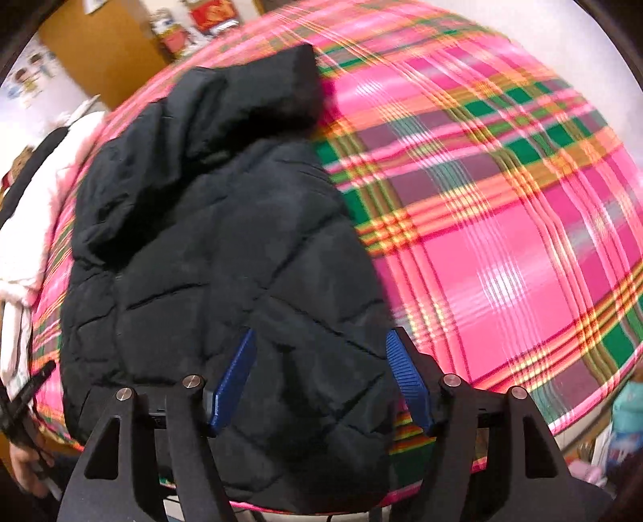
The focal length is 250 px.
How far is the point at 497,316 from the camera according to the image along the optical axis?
0.135m

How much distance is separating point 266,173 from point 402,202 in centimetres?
11.3

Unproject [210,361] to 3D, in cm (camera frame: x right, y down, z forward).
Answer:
(-8.0, 6.7, 16.0)

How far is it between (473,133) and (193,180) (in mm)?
287

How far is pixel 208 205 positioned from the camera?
0.649 feet

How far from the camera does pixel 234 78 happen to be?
20.6cm

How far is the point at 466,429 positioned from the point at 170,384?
0.662ft

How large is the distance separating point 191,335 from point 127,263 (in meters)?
0.148

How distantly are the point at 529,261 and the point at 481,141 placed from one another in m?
0.124

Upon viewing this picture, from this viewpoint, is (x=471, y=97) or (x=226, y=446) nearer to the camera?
(x=226, y=446)

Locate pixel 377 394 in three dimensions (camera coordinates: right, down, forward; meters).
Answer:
(0.032, 0.068, 0.120)

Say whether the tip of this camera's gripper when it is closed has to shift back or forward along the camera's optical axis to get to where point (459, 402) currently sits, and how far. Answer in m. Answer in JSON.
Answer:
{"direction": "back", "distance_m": 0.069}

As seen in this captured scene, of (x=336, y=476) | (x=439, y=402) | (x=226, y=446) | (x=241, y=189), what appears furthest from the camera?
(x=241, y=189)

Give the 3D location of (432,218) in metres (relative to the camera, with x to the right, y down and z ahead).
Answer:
(0.086, -0.039, 0.171)

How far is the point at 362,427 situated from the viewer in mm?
117

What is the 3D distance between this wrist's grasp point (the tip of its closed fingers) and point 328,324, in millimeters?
10

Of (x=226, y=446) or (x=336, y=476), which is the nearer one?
(x=336, y=476)

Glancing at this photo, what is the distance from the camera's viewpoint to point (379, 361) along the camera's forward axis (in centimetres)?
12.4

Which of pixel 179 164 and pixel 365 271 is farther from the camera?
pixel 179 164

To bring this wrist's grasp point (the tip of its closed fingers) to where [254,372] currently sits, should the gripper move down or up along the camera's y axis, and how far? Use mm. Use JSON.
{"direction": "down", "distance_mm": 30}

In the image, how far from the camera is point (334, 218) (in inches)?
6.18

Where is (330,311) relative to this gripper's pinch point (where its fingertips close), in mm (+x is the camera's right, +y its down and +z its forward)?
(6, -13, 9)

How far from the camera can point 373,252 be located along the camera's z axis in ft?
0.579

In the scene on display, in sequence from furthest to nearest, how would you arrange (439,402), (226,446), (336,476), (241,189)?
(241,189), (226,446), (336,476), (439,402)

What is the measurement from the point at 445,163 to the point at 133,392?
0.253m

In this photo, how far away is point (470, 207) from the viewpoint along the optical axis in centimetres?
16.4

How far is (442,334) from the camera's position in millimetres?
144
